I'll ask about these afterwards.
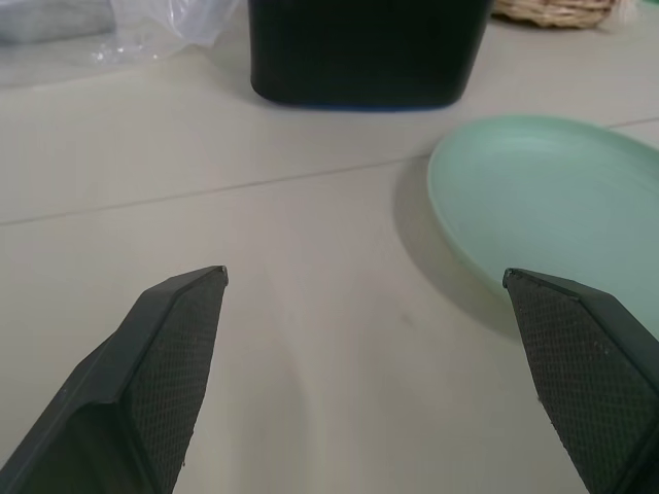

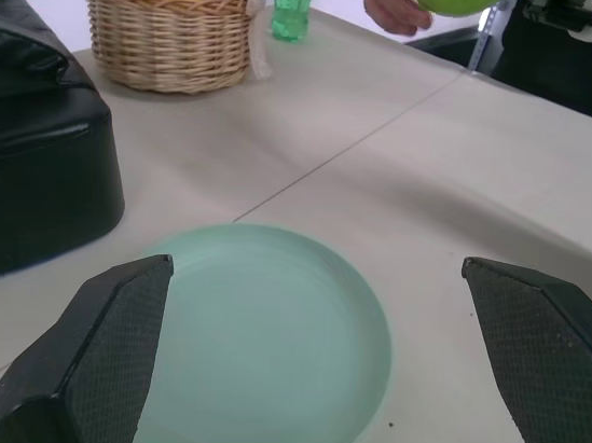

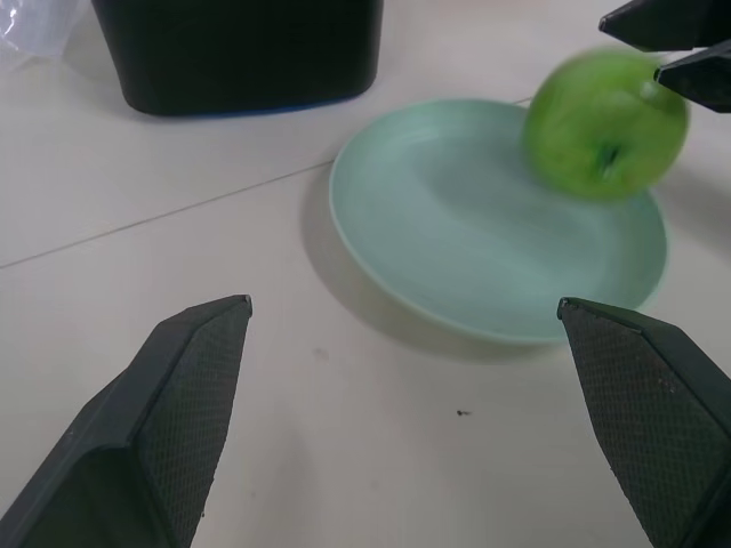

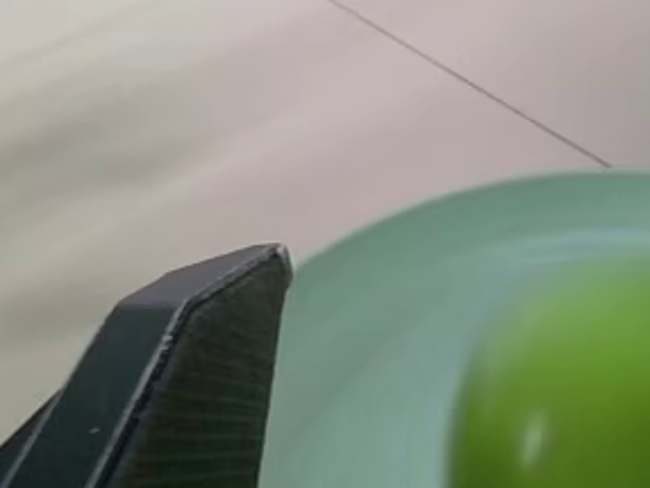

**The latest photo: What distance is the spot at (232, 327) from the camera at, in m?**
Relative to the camera, the spot at (232, 327) sits at a depth of 0.083 m.

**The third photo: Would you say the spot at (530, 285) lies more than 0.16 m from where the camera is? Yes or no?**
yes

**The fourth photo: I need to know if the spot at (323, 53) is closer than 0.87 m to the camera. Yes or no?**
yes

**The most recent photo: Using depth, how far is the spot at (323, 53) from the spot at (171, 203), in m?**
Between the spot at (323, 53) and the spot at (171, 203), the distance is 0.117 m.

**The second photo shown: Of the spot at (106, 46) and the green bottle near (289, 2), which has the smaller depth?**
Looking at the spot at (106, 46) and the green bottle near (289, 2), the camera sits closer to the spot at (106, 46).

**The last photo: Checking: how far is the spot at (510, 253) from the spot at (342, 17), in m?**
The spot at (510, 253) and the spot at (342, 17) sit about 0.231 m from each other.

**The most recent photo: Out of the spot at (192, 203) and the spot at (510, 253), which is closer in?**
Between the spot at (192, 203) and the spot at (510, 253), the one more in the foreground is the spot at (510, 253).

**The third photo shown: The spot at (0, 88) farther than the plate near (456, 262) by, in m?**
The spot at (0, 88) is farther from the camera than the plate near (456, 262) by 0.094 m.

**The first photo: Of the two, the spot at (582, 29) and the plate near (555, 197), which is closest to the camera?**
Between the spot at (582, 29) and the plate near (555, 197), the one that comes first in depth is the plate near (555, 197).

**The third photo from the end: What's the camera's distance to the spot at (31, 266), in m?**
The spot at (31, 266) is at a depth of 0.312 m.

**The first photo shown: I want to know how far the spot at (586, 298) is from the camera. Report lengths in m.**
Looking through the camera, the spot at (586, 298) is about 0.074 m away.

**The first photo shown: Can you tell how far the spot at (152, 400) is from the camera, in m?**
Along the camera's viewing axis, the spot at (152, 400) is 0.063 m out.

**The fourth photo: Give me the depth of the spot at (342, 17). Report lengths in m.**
The estimated depth of the spot at (342, 17) from the camera is 0.443 m.

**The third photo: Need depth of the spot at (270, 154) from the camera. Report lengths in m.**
From where the picture was taken, the spot at (270, 154) is about 0.307 m away.

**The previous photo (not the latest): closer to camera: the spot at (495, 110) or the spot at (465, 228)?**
Of the spot at (495, 110) and the spot at (465, 228), the camera is closer to the spot at (465, 228).

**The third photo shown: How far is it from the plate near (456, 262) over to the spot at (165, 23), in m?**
The distance separating the plate near (456, 262) and the spot at (165, 23) is roughly 0.236 m.

